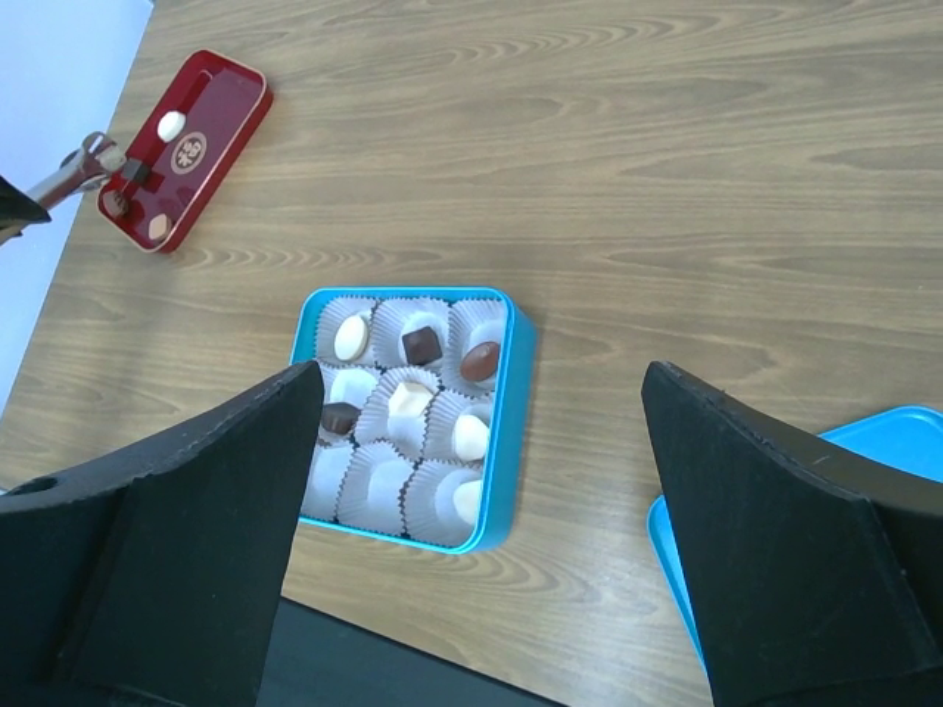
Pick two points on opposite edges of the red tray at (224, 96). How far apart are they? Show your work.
Actual span ≈ 24.2 cm
Edge pixels: (128, 236), (239, 65)
Span in pixels = √((239 − 128)² + (236 − 65)²) = 204 px
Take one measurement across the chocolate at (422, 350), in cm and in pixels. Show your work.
Actual span ≈ 2.9 cm
Edge pixels: (416, 330), (427, 363)
Span in pixels = √((427 − 416)² + (363 − 330)²) = 35 px
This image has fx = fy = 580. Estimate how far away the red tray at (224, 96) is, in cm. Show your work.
Depth = focal length × actual span ÷ span in pixels = 580 × 24.2 ÷ 204 = 68.8 cm
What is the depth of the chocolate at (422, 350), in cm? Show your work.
Depth = focal length × actual span ÷ span in pixels = 580 × 2.9 ÷ 35 = 48.1 cm
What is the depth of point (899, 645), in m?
0.06
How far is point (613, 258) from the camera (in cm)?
44.1
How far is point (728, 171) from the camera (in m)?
0.42
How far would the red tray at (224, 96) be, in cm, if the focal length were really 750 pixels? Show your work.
Depth = focal length × actual span ÷ span in pixels = 750 × 24.2 ÷ 204 = 89.0 cm
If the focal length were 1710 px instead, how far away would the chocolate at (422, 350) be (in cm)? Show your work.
Depth = focal length × actual span ÷ span in pixels = 1710 × 2.9 ÷ 35 = 141.7 cm
